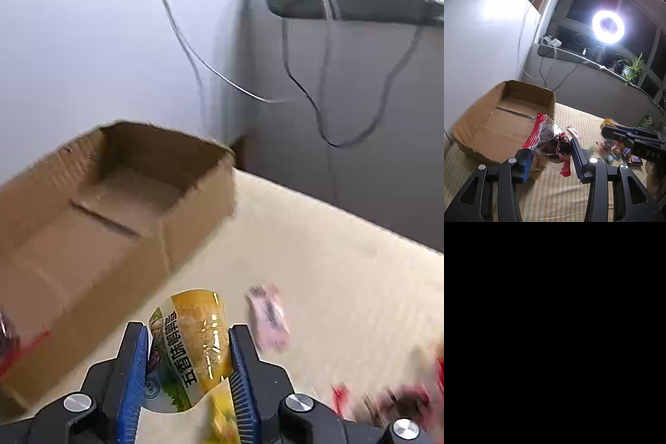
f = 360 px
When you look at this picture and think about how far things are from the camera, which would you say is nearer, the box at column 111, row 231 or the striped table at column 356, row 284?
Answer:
the striped table
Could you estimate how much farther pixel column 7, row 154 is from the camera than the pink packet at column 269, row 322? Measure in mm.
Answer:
Around 89 millimetres, I think.
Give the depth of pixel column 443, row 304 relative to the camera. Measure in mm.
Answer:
244 millimetres, roughly.
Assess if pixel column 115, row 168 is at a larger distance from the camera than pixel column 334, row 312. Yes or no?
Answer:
yes
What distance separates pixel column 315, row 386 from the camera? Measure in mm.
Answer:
209 millimetres or so.
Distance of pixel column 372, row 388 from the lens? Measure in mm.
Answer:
The camera is 202 millimetres from pixel column 372, row 388.
